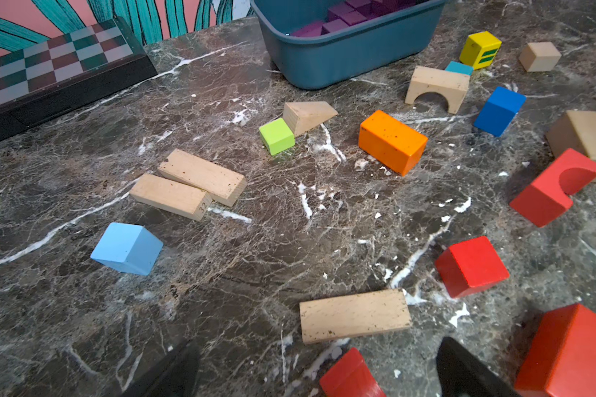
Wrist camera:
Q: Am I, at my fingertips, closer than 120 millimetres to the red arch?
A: yes
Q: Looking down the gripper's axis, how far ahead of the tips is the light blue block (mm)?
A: 94 millimetres
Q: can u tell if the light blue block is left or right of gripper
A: left
